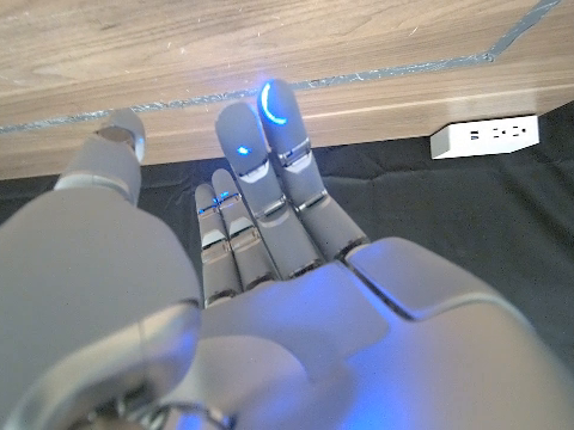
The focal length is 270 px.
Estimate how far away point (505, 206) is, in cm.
49.6
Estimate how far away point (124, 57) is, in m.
0.252
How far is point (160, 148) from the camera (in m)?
0.516
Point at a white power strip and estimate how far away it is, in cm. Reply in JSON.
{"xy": [487, 134], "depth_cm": 45.6}
